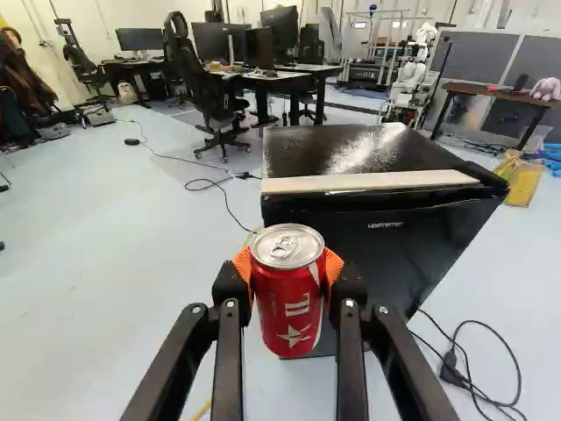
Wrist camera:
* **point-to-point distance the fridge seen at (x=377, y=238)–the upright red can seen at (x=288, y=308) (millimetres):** 339
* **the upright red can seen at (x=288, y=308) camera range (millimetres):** 155
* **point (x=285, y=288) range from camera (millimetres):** 145
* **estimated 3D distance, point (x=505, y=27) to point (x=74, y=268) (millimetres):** 5275
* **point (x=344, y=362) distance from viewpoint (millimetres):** 95
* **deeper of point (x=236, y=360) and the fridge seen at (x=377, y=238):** fridge seen at (x=377, y=238)
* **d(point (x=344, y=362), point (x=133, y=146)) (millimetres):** 3368
